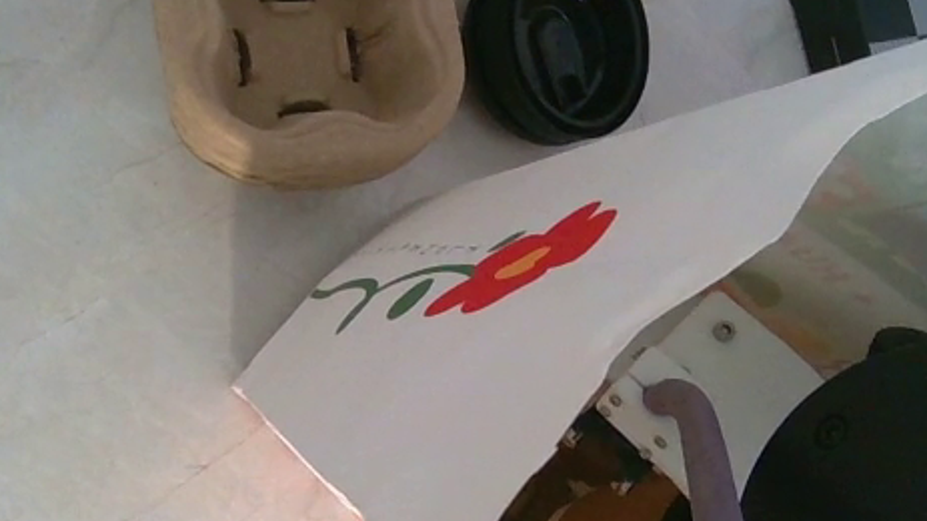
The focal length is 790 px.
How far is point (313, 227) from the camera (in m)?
0.35
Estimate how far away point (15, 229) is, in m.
0.31
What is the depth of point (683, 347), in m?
0.21
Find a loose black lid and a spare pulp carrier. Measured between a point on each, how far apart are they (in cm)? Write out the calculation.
Loose black lid: pixel (555, 37), depth ≈ 37.3 cm
Spare pulp carrier: pixel (303, 37), depth ≈ 31.1 cm
Gap across the image ≈ 11.4 cm
Depth gap = 37.3 - 31.1 = 6.2 cm
Total distance = √(gap across the image² + depth gap²) = √(11.4² + 6.2²) = 13.0 cm
